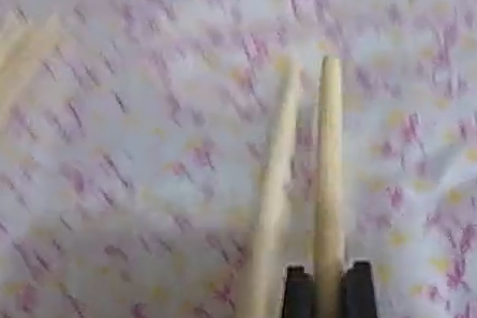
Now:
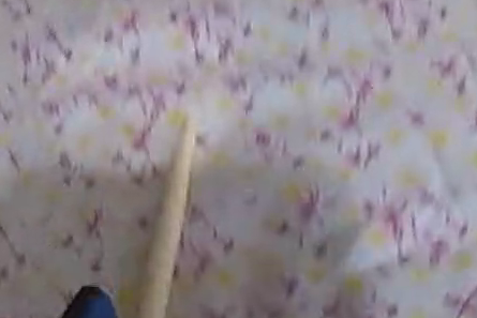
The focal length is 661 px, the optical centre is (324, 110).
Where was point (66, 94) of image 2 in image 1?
[170, 45]
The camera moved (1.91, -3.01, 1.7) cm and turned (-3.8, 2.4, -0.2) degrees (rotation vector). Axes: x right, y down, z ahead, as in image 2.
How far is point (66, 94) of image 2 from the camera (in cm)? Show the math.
In image 1: (170, 45)
Lens distortion: too large to triangulate
Depth by eye ≈ 18.7 cm
